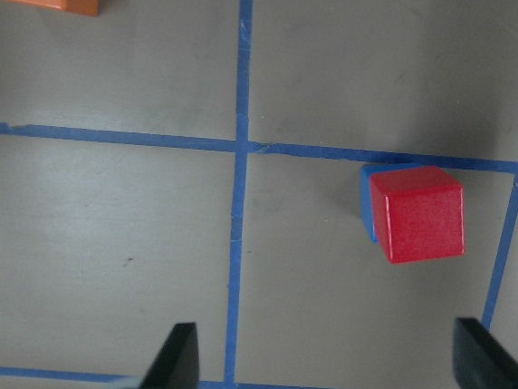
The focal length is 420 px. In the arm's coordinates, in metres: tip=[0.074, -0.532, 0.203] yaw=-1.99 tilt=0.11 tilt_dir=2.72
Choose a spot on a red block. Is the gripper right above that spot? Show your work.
Red block: pixel (417, 202)
Spot straight below the gripper: (306, 198)
Error right in the image ≈ 0.066 m
Error up in the image ≈ 0.021 m
Image right, in the arm's axes = (cos(yaw), sin(yaw)) = (cos(-1.99), sin(-1.99)) = (-0.407, -0.913)
Image up, in the arm's axes = (-sin(yaw), cos(yaw)) = (0.913, -0.407)
Move = error right × image right + error up × image up = 0.066 × (-0.407, -0.913) + 0.021 × (0.913, -0.407) = (-0.008, -0.069) m
New position = tip + move = (0.074, -0.532) + (-0.008, -0.069) = (0.066, -0.601) m
Distance to move = √((-0.008)² + (-0.069)²) = 0.069 m
Lined up (within 0.02 m)? 0.069 ≥ 0.02, so no
